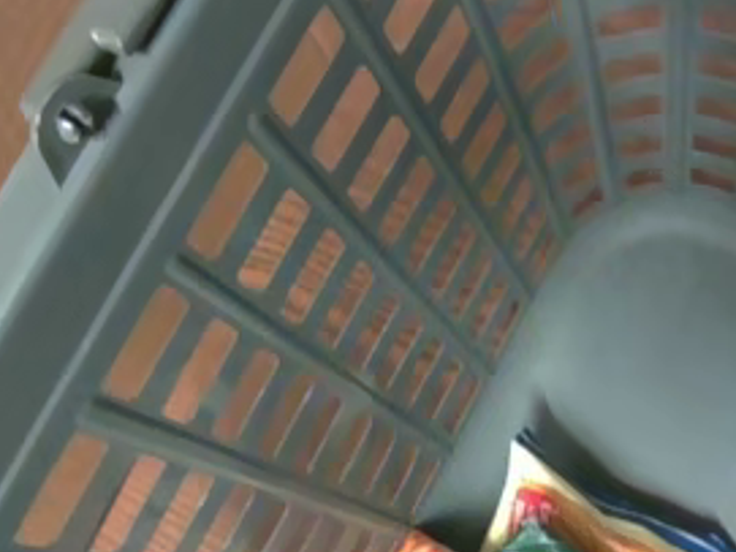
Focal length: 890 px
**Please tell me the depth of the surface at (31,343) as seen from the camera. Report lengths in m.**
Approx. 0.167 metres.

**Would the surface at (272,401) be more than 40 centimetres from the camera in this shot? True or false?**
False.

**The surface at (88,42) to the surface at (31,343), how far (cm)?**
Approx. 5.7 centimetres.

